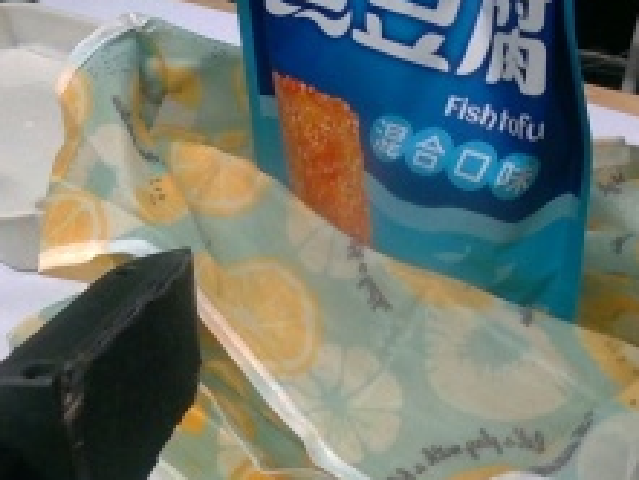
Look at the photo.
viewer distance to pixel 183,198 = 22.2 centimeters
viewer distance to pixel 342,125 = 22.6 centimeters
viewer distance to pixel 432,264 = 21.9 centimeters
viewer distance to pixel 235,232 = 23.0 centimeters
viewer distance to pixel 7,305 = 30.6 centimeters
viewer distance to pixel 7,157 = 42.5 centimeters
